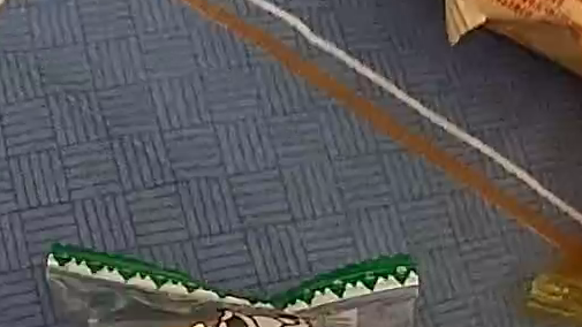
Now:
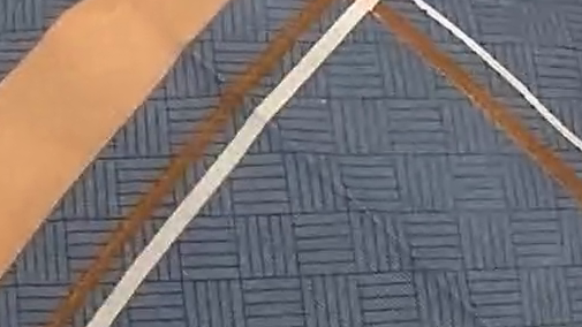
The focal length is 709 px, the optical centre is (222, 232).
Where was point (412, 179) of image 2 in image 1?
[103, 60]
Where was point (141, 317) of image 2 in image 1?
out of view
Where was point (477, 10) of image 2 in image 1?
out of view
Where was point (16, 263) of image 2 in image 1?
out of view
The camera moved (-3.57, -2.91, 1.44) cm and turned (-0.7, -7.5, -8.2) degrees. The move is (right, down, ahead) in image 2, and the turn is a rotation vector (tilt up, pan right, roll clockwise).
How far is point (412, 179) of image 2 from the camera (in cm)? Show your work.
Match in image 1: (103, 60)
Lens distortion: small
With the camera's turn undone = (103, 60) rotated by (0.7, 7.5, 8.2) degrees = (222, 44)
Disparity in x = 222 - 412 = -190 px
Pixels from centre = 222 - 222 = 0 px
Depth = (focal length × move right - pixels from centre × move ahead) / disparity = (709 × (-3.57) - 0 × 1.44) / (-190) = (-2531.13 - 0) / (-190) = -2531.13 / (-190) = 13.3 cm
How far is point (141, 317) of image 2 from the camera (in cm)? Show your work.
Match in image 1: out of view, so can't triangulate
Depth ≈ 12.5 cm
